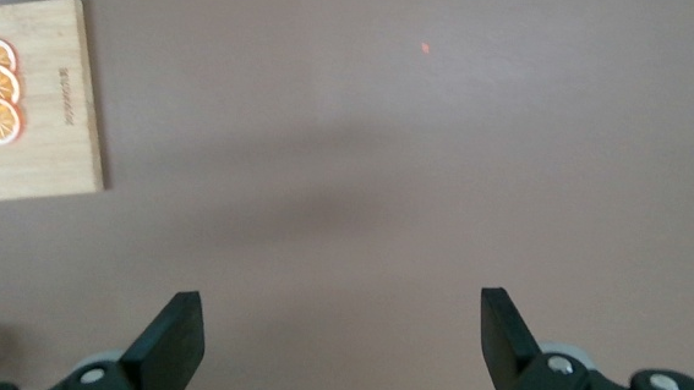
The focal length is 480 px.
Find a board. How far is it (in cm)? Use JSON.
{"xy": [54, 159], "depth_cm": 58.2}
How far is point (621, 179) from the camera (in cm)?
56.4
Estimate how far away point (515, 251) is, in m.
0.576
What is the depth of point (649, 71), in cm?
55.4
